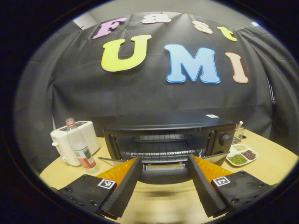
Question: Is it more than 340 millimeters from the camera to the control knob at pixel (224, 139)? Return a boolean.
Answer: False

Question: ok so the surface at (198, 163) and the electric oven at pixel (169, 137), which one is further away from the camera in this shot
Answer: The electric oven at pixel (169, 137) is further away.

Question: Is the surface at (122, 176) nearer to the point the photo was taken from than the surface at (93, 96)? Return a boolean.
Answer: True

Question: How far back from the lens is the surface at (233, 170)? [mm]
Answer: Maybe 195 millimeters.

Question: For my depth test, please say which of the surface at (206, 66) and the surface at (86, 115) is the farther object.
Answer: That would be the surface at (86, 115).

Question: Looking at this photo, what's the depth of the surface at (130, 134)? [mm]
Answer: Close to 225 millimeters.

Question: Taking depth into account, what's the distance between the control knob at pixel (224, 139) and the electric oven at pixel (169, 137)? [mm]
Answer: The distance is about 305 millimeters.

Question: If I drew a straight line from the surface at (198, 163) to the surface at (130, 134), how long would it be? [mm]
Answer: That's roughly 164 millimeters.

